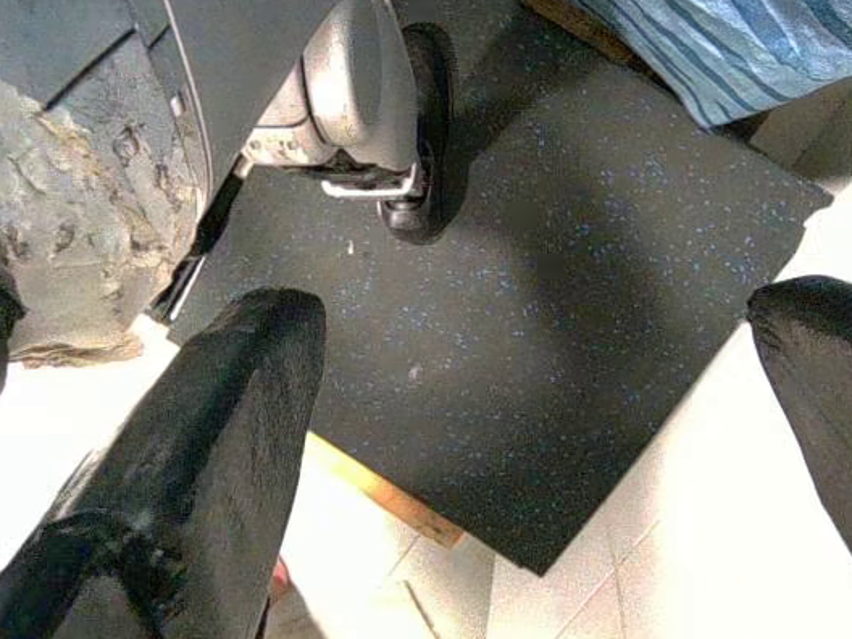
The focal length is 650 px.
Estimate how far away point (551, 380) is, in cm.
64.5
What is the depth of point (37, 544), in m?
0.054
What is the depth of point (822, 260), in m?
0.545
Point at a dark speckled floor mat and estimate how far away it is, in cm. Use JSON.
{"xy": [591, 271], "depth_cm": 62.1}
